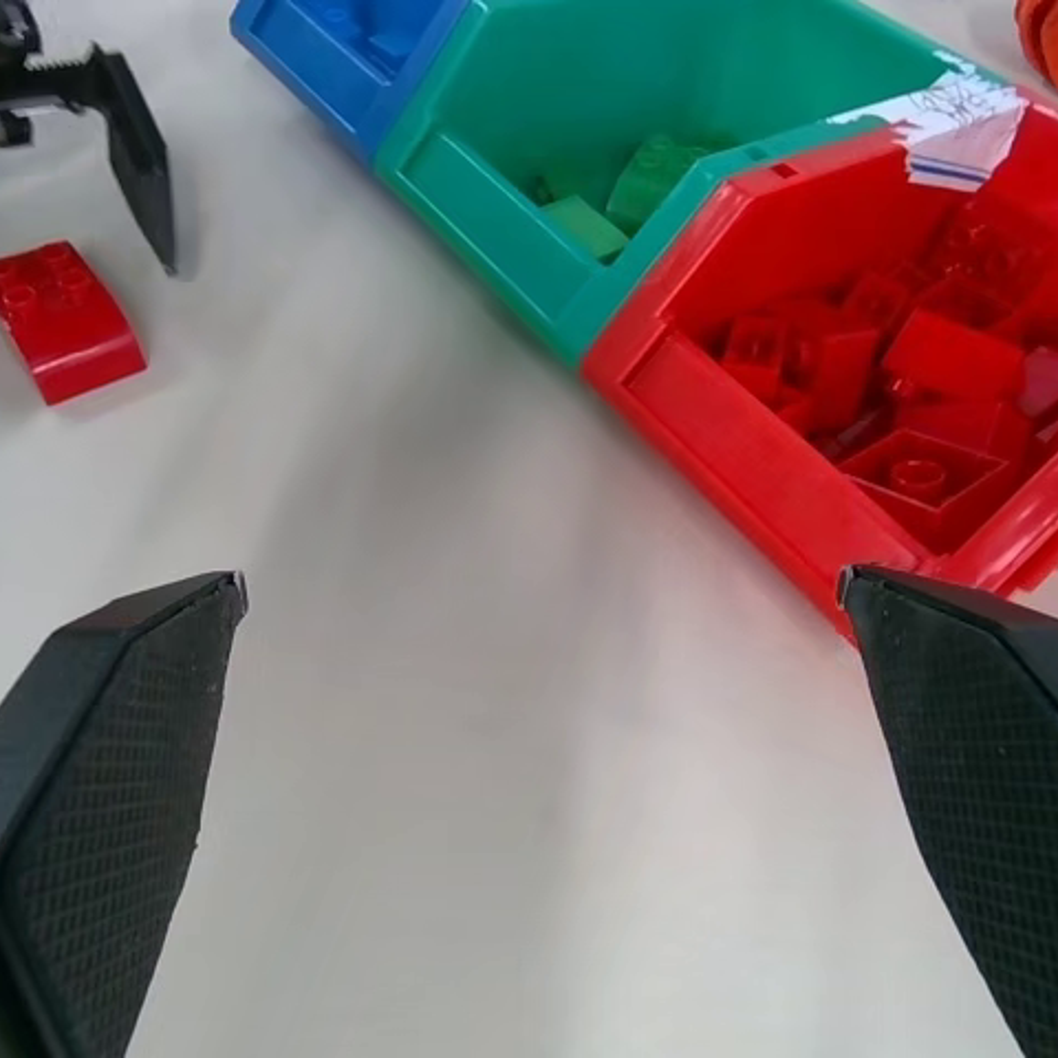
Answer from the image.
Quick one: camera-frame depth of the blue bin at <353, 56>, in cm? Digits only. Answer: 30.6
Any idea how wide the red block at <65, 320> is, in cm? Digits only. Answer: 3.1
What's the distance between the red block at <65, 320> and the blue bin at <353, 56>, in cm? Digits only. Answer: 13.9
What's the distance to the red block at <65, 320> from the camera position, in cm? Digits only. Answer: 25.7
